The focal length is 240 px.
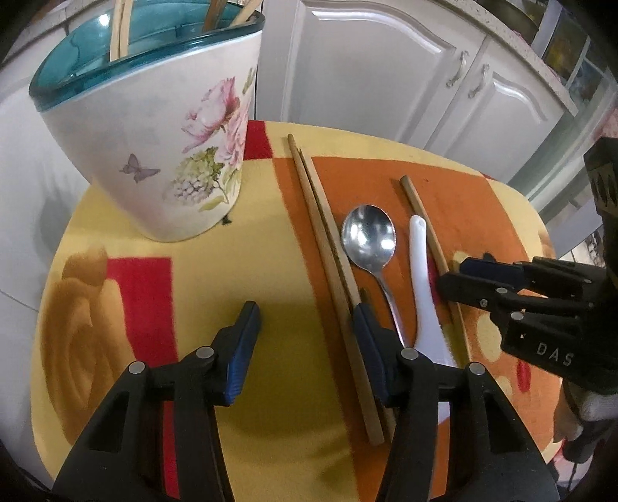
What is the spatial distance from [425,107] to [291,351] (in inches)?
22.63

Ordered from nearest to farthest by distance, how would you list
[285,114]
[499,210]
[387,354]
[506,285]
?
[387,354] → [506,285] → [499,210] → [285,114]

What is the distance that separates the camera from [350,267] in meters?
0.140

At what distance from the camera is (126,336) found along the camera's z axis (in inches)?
4.09

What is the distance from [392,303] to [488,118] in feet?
2.097

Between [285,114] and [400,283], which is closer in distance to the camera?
[400,283]

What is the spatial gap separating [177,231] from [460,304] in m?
0.197

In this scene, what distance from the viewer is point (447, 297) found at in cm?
13.6

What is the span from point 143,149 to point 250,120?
16.9 centimetres

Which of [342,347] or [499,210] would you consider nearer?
[342,347]

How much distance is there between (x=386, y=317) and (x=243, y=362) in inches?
3.41

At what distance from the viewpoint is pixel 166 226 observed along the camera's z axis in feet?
0.388

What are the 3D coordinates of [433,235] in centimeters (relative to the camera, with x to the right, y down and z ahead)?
(9.7, -1.3, 16.1)

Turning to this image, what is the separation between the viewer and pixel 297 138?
199 millimetres

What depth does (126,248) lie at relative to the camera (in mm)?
129

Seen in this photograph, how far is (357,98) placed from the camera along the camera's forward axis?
0.425 metres

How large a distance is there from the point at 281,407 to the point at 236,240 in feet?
0.331

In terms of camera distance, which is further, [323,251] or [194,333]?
[323,251]

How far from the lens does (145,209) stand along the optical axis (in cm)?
9.9

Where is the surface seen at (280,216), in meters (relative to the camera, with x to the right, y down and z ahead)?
(-0.017, -0.025, 0.157)

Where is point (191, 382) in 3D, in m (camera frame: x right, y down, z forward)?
(-0.036, 0.041, 0.061)

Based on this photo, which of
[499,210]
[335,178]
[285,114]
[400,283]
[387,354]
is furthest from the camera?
[285,114]

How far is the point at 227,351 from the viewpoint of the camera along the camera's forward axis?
0.263ft
